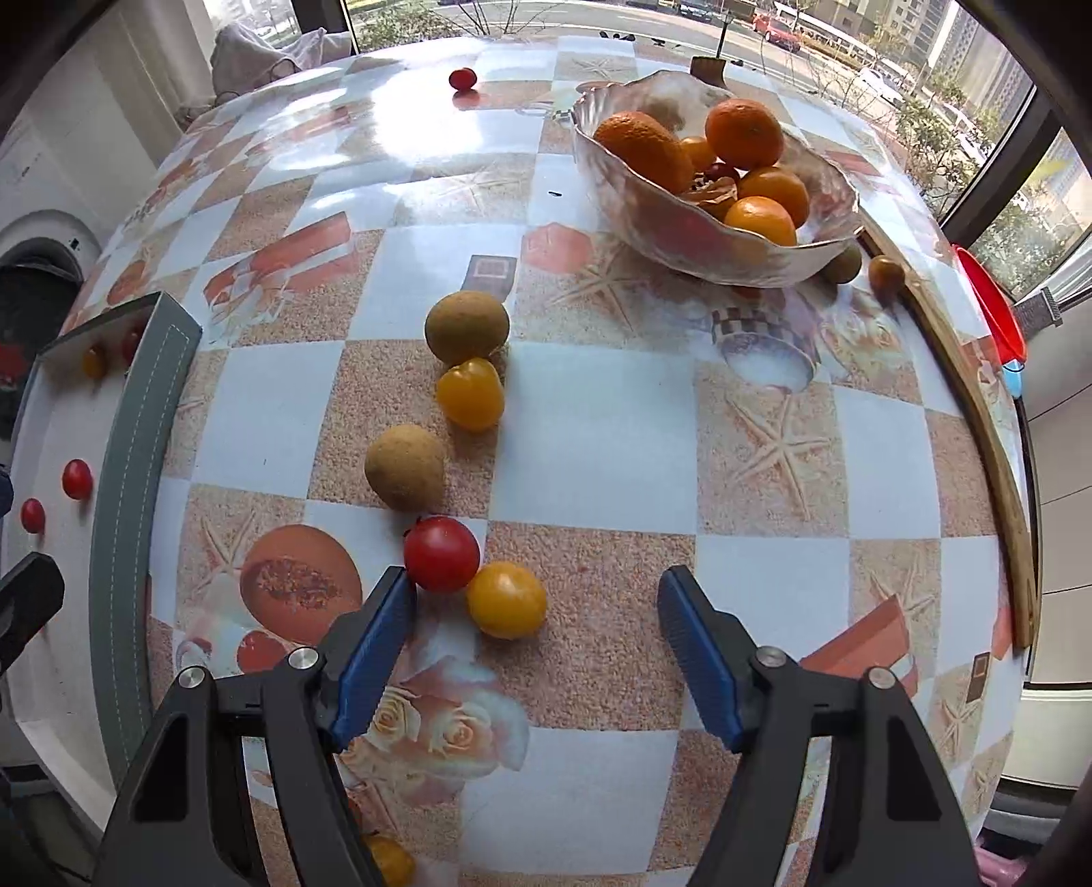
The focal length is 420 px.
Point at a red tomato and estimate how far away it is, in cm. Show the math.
Position in the image: (441, 553)
Opposite edges: (403, 554), (480, 554)
Apparent size = 480 − 403 = 77 px
True size ≈ 2.2 cm
Distance from the camera = focal length × true size ÷ apparent size = 420 × 2.2 ÷ 77 = 12.0 cm
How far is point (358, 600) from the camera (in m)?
0.122
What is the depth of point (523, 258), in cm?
15.7
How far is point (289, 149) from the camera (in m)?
0.200
